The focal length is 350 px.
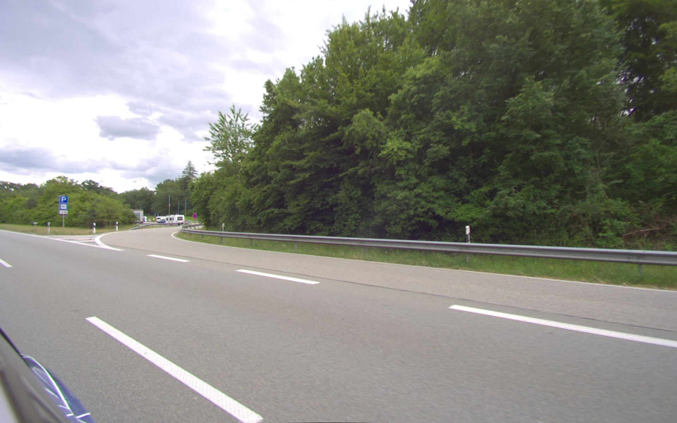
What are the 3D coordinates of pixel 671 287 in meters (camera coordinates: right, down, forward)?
(7.08, 1.58, 7.35)

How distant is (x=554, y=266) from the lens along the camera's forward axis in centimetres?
937

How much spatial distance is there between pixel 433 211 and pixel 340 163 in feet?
21.9

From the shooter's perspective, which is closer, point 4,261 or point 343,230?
point 4,261

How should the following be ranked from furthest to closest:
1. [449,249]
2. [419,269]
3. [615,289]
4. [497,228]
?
[497,228] → [449,249] → [419,269] → [615,289]

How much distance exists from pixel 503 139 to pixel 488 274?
6877 mm

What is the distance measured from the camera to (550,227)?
1256 centimetres

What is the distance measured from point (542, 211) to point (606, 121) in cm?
498

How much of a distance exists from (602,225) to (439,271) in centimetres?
665

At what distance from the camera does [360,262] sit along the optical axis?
40.1 ft

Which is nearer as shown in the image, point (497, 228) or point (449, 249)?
point (449, 249)

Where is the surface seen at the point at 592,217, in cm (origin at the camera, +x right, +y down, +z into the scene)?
(983, 26, 1334)

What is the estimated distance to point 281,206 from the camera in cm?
2404

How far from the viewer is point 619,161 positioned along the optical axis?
13.2 meters

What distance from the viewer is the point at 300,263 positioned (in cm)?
1154

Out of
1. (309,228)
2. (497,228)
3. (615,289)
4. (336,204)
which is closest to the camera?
(615,289)

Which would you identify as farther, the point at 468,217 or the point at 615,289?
the point at 468,217

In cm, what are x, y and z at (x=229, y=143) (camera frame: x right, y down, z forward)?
(-1030, -644, 3484)

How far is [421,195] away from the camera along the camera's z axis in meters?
13.6

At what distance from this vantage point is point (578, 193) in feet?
41.1

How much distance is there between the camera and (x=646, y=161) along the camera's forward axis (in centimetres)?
1162

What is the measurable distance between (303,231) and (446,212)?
10954 millimetres

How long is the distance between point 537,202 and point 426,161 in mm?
4864
